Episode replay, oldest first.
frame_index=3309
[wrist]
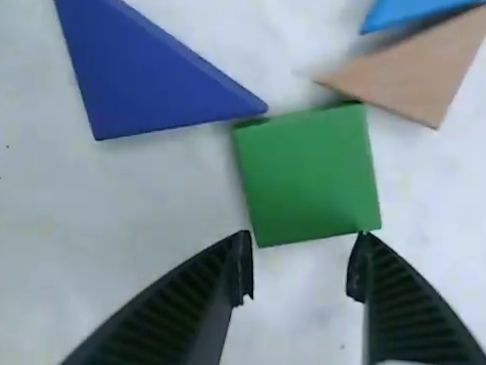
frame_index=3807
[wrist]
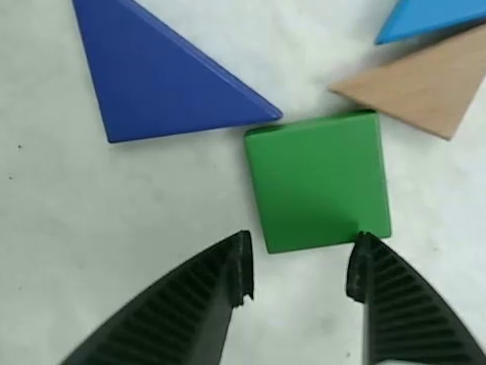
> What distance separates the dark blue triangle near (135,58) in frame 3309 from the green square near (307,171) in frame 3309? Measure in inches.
Approx. 2.1 inches
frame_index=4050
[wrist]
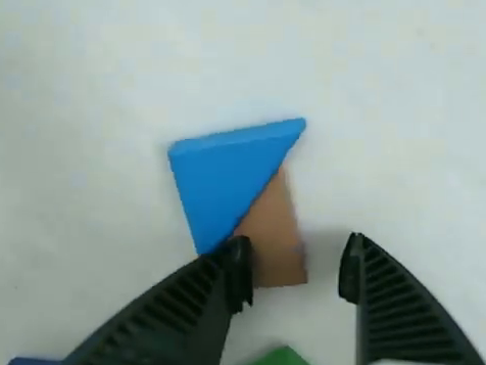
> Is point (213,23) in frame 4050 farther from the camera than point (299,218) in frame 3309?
No
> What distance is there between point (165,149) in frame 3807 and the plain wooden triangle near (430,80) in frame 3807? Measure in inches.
Approx. 2.9 inches
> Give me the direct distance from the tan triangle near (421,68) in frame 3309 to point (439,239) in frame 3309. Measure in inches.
Approx. 2.0 inches
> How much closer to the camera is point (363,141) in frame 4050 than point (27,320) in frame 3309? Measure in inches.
2.2 inches
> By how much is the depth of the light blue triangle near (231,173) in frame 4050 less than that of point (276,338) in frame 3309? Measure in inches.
1.5 inches
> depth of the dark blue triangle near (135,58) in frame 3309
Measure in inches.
Approx. 4.6 inches
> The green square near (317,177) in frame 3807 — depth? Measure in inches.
Approx. 4.7 inches
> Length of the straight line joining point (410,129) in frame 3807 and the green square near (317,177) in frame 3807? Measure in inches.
Approx. 1.1 inches
